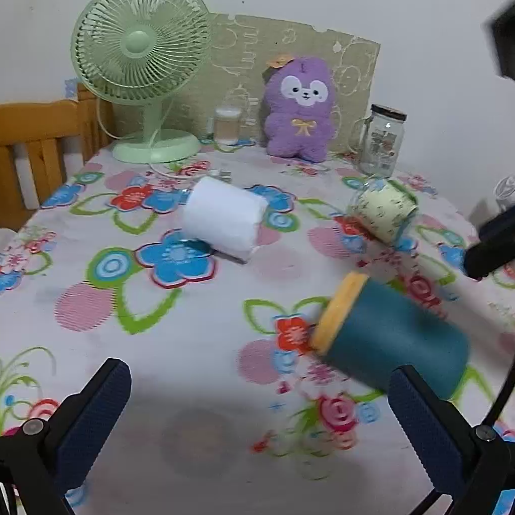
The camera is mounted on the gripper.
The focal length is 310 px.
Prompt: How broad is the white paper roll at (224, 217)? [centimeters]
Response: 7.5 cm.

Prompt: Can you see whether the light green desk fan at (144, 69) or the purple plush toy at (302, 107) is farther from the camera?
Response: The purple plush toy.

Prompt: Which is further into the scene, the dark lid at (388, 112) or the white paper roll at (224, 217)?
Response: The dark lid.

